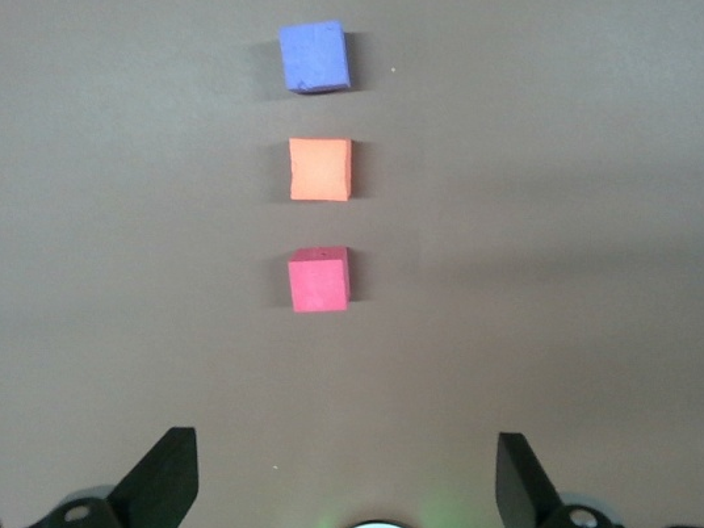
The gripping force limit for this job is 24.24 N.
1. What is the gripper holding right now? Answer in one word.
Nothing
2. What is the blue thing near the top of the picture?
A blue cube
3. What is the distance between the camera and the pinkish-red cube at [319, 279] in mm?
564 mm
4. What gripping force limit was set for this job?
24.24 N
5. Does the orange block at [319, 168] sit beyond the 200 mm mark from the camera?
yes
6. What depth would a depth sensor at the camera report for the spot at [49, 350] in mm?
669 mm
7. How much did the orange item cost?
Can't tell from the photo
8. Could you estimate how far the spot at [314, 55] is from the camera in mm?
504 mm
